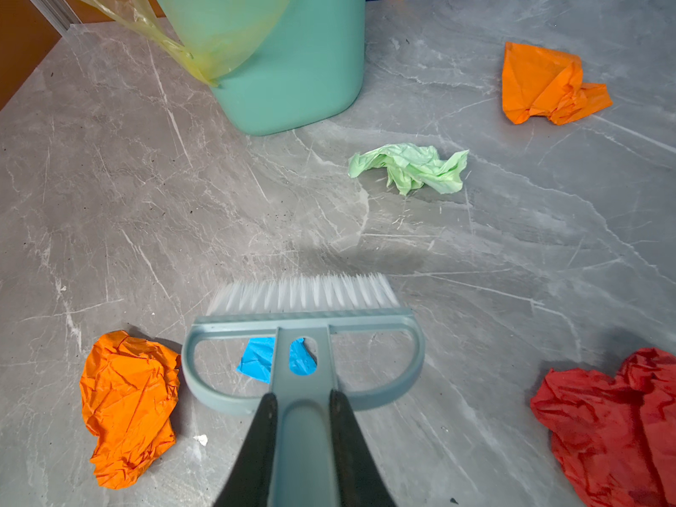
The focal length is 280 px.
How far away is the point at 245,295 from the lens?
13.1 cm

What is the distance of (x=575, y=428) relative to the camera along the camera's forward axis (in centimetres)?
20.6

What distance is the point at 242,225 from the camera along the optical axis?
12.22 inches

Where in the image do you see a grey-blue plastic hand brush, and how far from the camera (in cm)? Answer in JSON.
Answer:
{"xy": [303, 320], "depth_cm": 11.6}

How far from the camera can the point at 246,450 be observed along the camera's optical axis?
62mm

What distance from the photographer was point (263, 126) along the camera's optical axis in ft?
1.109

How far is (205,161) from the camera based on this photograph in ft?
1.161

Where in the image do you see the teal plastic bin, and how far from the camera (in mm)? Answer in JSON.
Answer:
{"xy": [293, 88], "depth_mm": 299}

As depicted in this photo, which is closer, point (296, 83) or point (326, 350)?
point (326, 350)

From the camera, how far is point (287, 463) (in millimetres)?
67

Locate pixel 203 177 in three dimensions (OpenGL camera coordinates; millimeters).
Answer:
(-174, 92, -344)

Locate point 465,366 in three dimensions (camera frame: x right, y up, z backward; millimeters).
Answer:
(98, -83, -240)

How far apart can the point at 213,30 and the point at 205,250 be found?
194 millimetres

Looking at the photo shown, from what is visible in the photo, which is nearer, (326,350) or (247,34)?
(326,350)

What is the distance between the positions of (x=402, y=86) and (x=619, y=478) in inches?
14.60

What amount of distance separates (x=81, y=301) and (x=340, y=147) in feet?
1.134

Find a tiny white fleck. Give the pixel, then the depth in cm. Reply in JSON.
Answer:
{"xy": [200, 438], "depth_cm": 23.6}

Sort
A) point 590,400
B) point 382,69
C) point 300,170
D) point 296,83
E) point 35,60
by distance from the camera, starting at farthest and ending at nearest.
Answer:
point 35,60 > point 382,69 > point 300,170 > point 296,83 > point 590,400

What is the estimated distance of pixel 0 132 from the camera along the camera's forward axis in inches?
17.44
